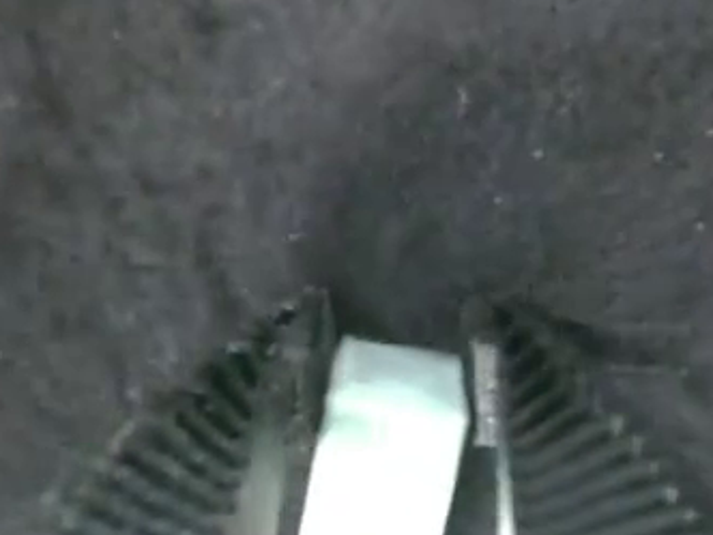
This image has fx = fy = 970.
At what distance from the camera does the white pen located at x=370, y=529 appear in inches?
5.0

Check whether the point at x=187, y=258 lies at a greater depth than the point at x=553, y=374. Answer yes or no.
yes

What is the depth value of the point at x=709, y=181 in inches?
4.9

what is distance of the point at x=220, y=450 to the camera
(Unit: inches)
4.1

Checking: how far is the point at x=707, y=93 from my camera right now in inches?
4.7

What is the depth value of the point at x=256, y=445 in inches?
4.2

